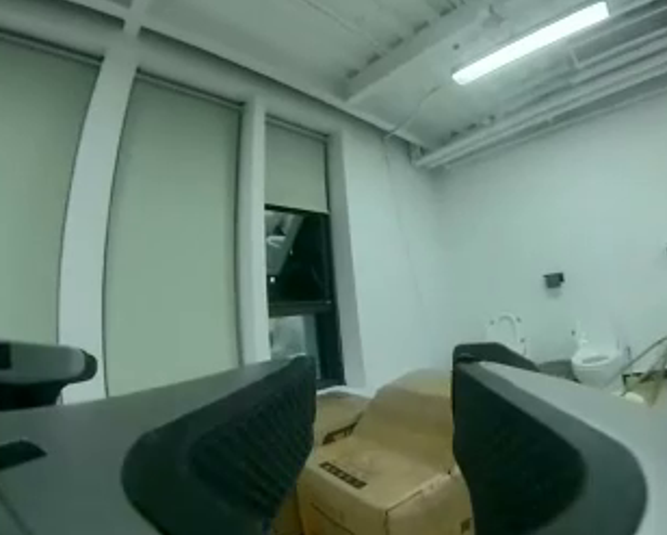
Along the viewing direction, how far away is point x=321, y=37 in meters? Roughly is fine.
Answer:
In this image, the depth of point x=321, y=37 is roughly 2.0 meters.
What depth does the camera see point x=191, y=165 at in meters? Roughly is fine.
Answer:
The range from the camera to point x=191, y=165 is 2.0 meters.
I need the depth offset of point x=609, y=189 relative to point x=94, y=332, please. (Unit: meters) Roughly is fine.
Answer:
How much farther point x=609, y=189 is than point x=94, y=332 from the camera: 0.7 meters.
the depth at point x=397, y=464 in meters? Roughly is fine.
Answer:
From where the picture was taken, point x=397, y=464 is about 1.2 meters away.
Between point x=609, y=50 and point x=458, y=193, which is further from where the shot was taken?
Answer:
Between point x=458, y=193 and point x=609, y=50, the one lying at greater depth is point x=458, y=193.
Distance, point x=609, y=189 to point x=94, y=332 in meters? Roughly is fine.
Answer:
A string stretched from point x=609, y=189 to point x=94, y=332 would measure 3.8 meters.
